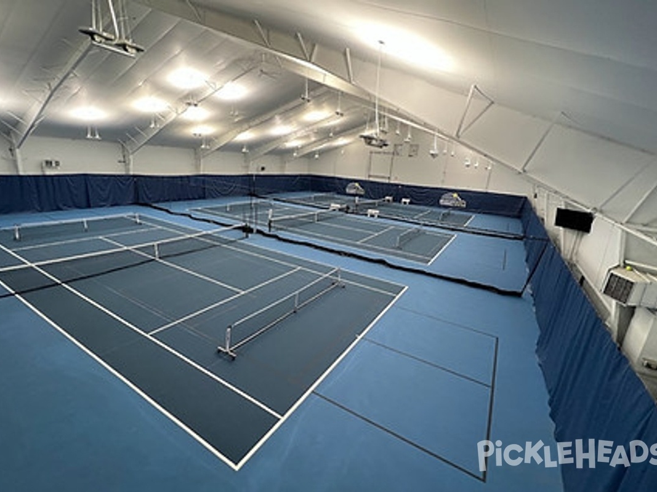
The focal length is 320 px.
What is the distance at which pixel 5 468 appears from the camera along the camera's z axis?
167 inches

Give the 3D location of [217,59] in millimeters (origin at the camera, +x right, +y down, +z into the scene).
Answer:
(-5036, -8463, 14562)

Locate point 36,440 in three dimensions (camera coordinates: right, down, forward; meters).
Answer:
(-4.28, 2.84, 4.70)

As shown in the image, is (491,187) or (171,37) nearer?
(171,37)

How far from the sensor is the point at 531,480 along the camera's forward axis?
4.71 m

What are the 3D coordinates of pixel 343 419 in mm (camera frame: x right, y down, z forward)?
(250, 2950, 5447)

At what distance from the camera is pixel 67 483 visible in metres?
4.11

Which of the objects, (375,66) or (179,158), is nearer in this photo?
(375,66)

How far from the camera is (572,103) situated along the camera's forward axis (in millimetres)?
4992

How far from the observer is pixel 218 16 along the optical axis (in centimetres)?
1090

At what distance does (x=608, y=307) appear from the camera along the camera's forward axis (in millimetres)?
8032

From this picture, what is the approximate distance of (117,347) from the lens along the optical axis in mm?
6874

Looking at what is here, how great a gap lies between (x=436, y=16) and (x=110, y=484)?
24.0 ft

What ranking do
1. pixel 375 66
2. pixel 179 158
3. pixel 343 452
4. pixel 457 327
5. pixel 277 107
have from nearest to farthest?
pixel 343 452
pixel 457 327
pixel 375 66
pixel 277 107
pixel 179 158

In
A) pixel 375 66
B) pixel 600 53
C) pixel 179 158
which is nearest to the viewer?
pixel 600 53

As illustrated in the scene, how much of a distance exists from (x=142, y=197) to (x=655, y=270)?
2776 centimetres

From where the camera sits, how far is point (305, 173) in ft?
142

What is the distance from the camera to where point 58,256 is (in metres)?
12.1

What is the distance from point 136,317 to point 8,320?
279cm

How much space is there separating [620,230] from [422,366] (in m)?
5.64

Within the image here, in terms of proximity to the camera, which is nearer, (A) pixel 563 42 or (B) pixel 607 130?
(A) pixel 563 42

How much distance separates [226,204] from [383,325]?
21.3 m

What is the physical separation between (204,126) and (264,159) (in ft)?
45.0
